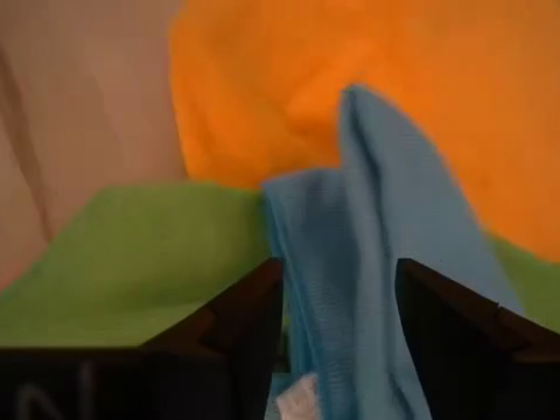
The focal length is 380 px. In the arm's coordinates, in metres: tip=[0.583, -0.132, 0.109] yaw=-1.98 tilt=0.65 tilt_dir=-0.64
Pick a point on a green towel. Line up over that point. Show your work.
Green towel: at (160, 244)
Spot straight below the gripper: (317, 291)
Gap right in the image ≈ -0.068 m
Gap up in the image ≈ 0.021 m
Image right, in the arm's axes = (cos(yaw), sin(yaw)) = (cos(-1.98), sin(-1.98)) = (-0.398, -0.917)
Image up, in the arm's axes = (-sin(yaw), cos(yaw)) = (0.917, -0.398)
Move = gap right × image right + gap up × image up = -0.068 × (-0.398, -0.917) + 0.021 × (0.917, -0.398) = (0.046, 0.054) m
Goal = tip + move = (0.583, -0.132) + (0.046, 0.054) = (0.629, -0.078) m
Distance to move = √(0.046² + 0.054²) = 0.071 m
Lined up already (within 0.02 m)? 0.071 ≥ 0.02, so no
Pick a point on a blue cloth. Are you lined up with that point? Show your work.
Blue cloth: at (362, 215)
Spot straight below the gripper: (317, 291)
Gap right in the image ≈ 0.015 m
Gap up in the image ≈ 0.028 m
Image right, in the arm's axes = (cos(yaw), sin(yaw)) = (cos(-1.98), sin(-1.98)) = (-0.398, -0.917)
Image up, in the arm's axes = (-sin(yaw), cos(yaw)) = (0.917, -0.398)
Move = gap right × image right + gap up × image up = 0.015 × (-0.398, -0.917) + 0.028 × (0.917, -0.398) = (0.020, -0.025) m
Goal = tip + move = (0.583, -0.132) + (0.020, -0.025) = (0.603, -0.157) m
Distance to move = √(0.020² + (-0.025)²) = 0.032 m
Lined up (within 0.02 m)? 0.032 ≥ 0.02, so no
